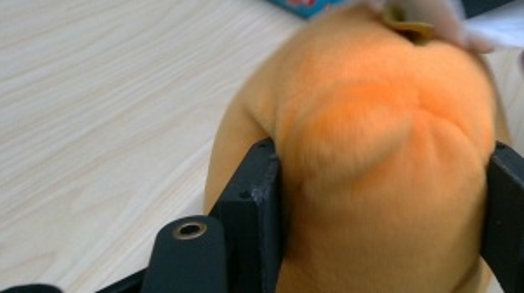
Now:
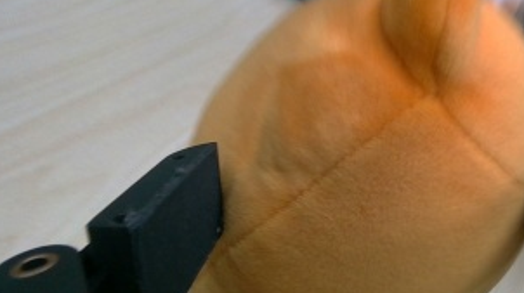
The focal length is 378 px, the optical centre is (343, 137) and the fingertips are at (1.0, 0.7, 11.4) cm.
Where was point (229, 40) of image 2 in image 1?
[233, 60]
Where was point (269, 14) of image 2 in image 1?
[269, 32]
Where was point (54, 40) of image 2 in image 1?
[74, 76]
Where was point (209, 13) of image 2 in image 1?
[212, 36]
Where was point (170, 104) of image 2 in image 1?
[182, 125]
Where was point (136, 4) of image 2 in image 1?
[145, 35]
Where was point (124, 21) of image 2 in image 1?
[135, 52]
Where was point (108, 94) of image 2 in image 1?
[126, 120]
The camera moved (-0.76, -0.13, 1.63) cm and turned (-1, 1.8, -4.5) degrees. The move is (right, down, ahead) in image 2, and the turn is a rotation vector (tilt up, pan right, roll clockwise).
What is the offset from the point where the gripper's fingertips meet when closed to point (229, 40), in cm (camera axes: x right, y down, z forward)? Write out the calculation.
Same point in image 1: (233, 60)
Lens distortion: small
Corrected for the turn = (233, 60) rotated by (1, -1.8, 4.5) degrees = (226, 43)
Shift in x = 226 − 229 = -3 px, too small to triangulate
Depth by eye ≈ 27.7 cm
Right of the camera = (x − centre x) × depth / focal length = (229 − 343) × 27.7 / 378 = -8.4 cm
Down from the camera = (y − centre y) × depth / focal length = (40 − 137) × 27.7 / 378 = -7.1 cm
Offset = (right, down, depth) − fingertips = (-8.4, -7.1, 27.7) − (1.0, 0.7, 11.4) = (-9.4, -7.8, 16.3) cm
Would the fingertips close on that exact spot? no
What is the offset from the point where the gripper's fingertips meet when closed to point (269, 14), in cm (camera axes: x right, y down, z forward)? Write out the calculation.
Same point in image 1: (269, 32)
Lens distortion: small
Corrected for the turn = (269, 32) rotated by (1, -1.8, 4.5) degrees = (265, 18)
Shift in x = 265 − 269 = -4 px, too small to triangulate
Depth by eye ≈ 31.5 cm
Right of the camera = (x − centre x) × depth / focal length = (269 − 343) × 31.5 / 378 = -6.2 cm
Down from the camera = (y − centre y) × depth / focal length = (14 − 137) × 31.5 / 378 = -10.2 cm
Offset = (right, down, depth) − fingertips = (-6.2, -10.2, 31.5) − (1.0, 0.7, 11.4) = (-7.2, -10.9, 20.1) cm
Would the fingertips close on that exact spot? no
